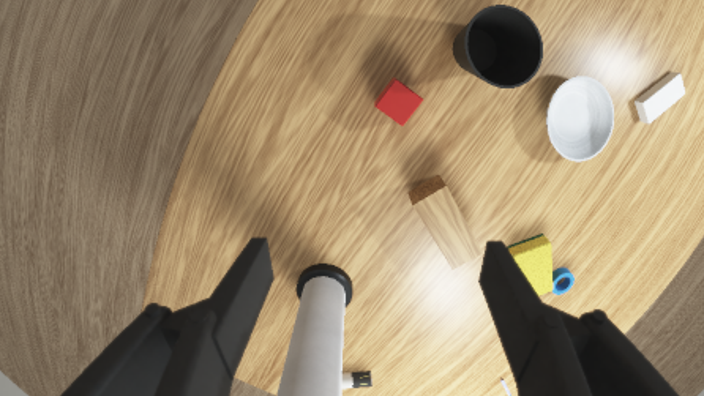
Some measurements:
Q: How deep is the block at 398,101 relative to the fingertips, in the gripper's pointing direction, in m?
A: That'd be 0.301 metres.
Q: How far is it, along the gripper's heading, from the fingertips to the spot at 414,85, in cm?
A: 34.4 centimetres forward.
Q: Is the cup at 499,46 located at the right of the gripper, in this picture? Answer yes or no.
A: yes
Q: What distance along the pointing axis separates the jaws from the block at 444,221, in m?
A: 0.292 metres forward.
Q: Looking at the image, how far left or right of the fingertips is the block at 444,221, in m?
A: Best guess: 0.088 metres to the right.
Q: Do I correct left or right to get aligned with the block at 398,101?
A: I'd say right.
